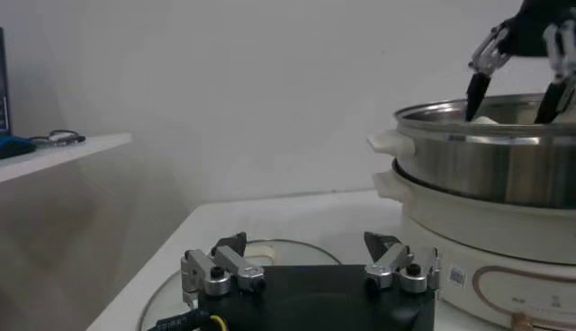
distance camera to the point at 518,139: 248 millimeters
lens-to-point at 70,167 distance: 780 millimeters
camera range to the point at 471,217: 293 millimeters
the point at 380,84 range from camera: 677 millimeters
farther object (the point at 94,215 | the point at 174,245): The point at 94,215
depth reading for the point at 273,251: 392 millimeters
